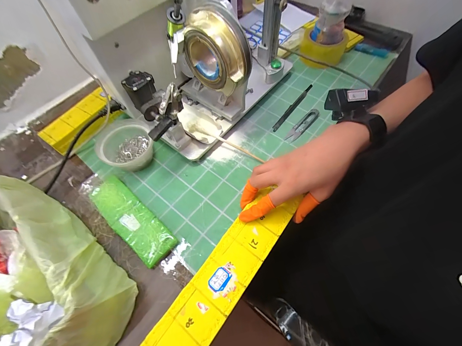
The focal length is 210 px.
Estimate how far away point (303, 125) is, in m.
0.43
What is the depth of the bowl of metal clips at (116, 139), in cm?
40.6
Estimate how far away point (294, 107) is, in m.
0.46
